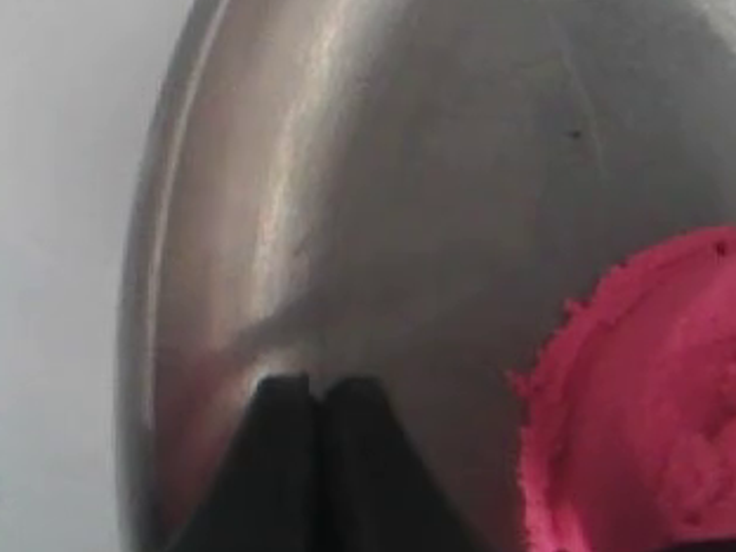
The distance from the camera to the spot at 324,506 is 9.4 centimetres.
A straight line from the spot at 468,296 to the spot at 411,88 would be 3.1 centimetres long.
In camera coordinates, the spot at 411,88 has a depth of 16.3 centimetres.
Taking depth into account, the spot at 324,506 and the spot at 97,15 are 8.5 centimetres apart.
The straight-line distance between the spot at 102,230 and the spot at 142,447 is 2.8 centimetres.
From the viewpoint of this photo, the spot at 244,343 is 14.2 centimetres away.
